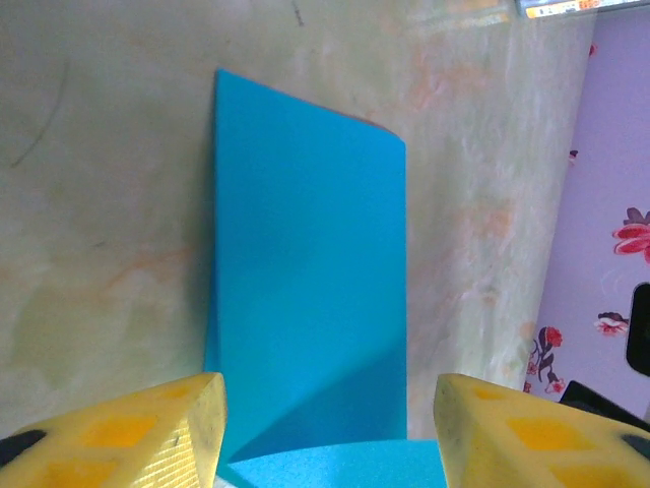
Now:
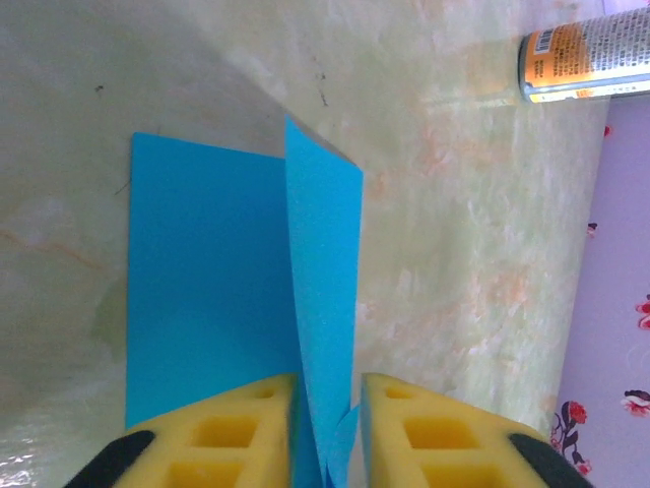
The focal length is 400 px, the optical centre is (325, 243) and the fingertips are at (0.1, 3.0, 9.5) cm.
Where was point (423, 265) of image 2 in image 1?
[417, 213]
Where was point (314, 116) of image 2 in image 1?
[288, 39]
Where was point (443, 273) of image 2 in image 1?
[437, 219]
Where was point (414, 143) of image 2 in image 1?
[406, 72]
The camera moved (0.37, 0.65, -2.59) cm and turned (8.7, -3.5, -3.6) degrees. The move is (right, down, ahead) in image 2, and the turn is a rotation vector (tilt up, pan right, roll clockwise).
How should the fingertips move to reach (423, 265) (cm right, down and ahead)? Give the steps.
In image 1: (417, 213)
Lens distortion: small
Without the rotation = (417, 213) rotated by (-8.7, 3.5, 3.6) degrees = (443, 281)
Parallax in x = 443 − 423 = 20 px
Pixels from centre = 443 − 325 = 118 px
Depth = (focal length × move right − pixels from centre × move ahead) ÷ parallax = (400 × 0.37 − 118 × (-2.59)) ÷ 20 = (148 − (-305.62)) ÷ 20 = 453.62 ÷ 20 = 22.7 cm
Right of the camera = (x − centre x) × depth ÷ focal length = (423 − 325) × 22.7 ÷ 400 = 5.6 cm
Down from the camera = (y − centre y) × depth ÷ focal length = (265 − 243) × 22.7 ÷ 400 = 1.2 cm
Offset = (right, down, depth) − fingertips = (5.6, 1.2, 22.7) − (0.1, 3.0, 9.5) = (5.5, -1.8, 13.2) cm
Between the fingers? no
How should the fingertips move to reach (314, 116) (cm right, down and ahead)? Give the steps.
In image 1: (288, 39)
Lens distortion: small
Without the rotation = (288, 39) rotated by (-8.7, 3.5, 3.6) degrees = (324, 110)
Parallax in x = 324 − 314 = 10 px
Pixels from centre = 324 − 325 = -1 px
Depth = (focal length × move right − pixels from centre × move ahead) ÷ parallax = (400 × 0.37 − (-1) × (-2.59)) ÷ 10 = (148 − 2.59) ÷ 10 = 145.41 ÷ 10 = 14.5 cm
Right of the camera = (x − centre x) × depth ÷ focal length = (314 − 325) × 14.5 ÷ 400 = -0.4 cm
Down from the camera = (y − centre y) × depth ÷ focal length = (116 − 243) × 14.5 ÷ 400 = -4.6 cm
Offset = (right, down, depth) − fingertips = (-0.4, -4.6, 14.5) − (0.1, 3.0, 9.5) = (-0.5, -7.6, 5.0) cm
Between the fingers? no
